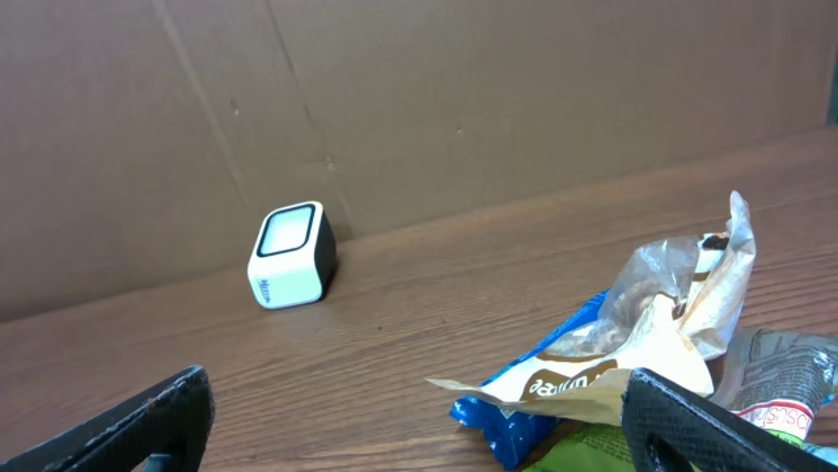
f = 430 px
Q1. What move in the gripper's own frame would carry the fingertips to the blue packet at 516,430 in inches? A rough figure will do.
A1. Right: 2 inches, down: 6 inches, forward: 4 inches.

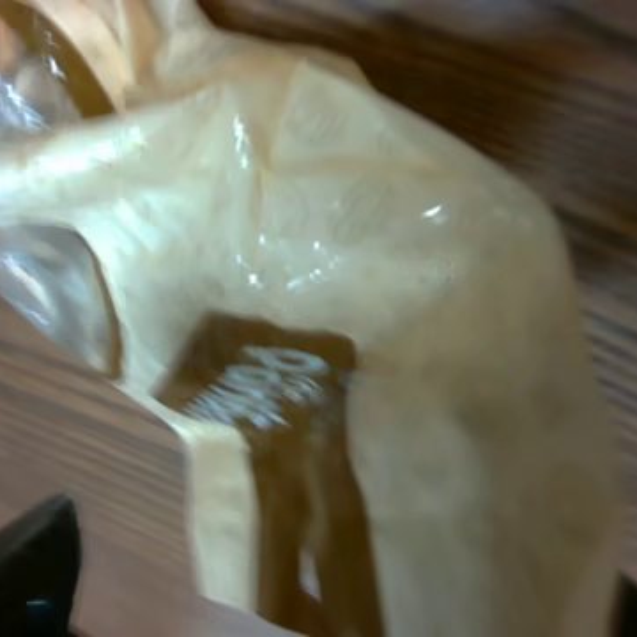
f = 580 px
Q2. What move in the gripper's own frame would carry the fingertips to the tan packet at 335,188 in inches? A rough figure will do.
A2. Right: 0 inches, up: 2 inches, forward: 1 inch.

